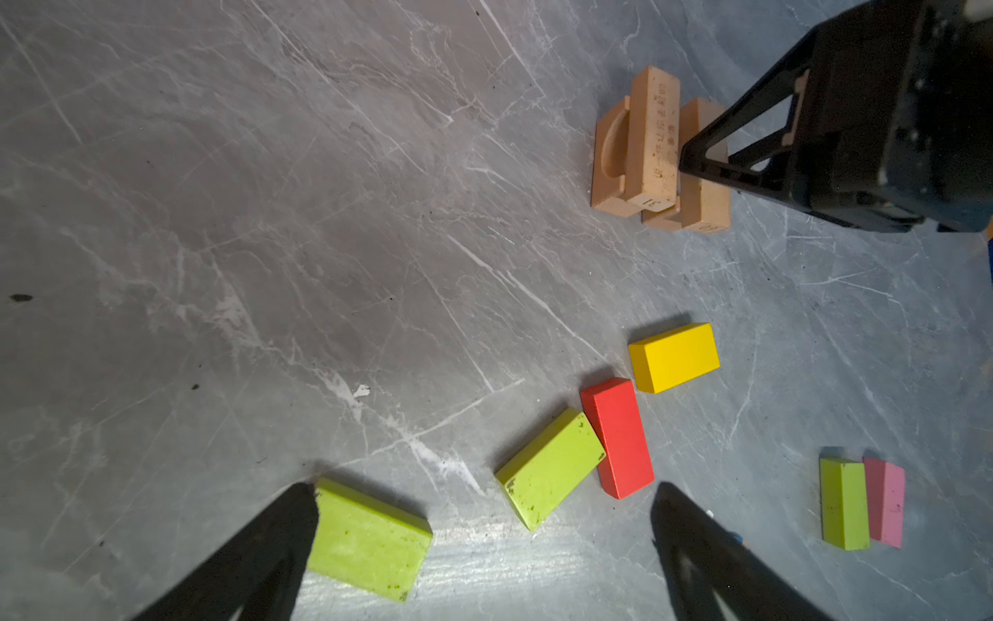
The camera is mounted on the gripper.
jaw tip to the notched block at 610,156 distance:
213 mm
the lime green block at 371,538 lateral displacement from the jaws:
left: 51 mm
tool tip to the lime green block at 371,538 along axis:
38 mm
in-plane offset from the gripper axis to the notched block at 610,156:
right: 86 mm; up: 66 mm
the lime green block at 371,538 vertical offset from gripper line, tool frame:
down: 74 mm
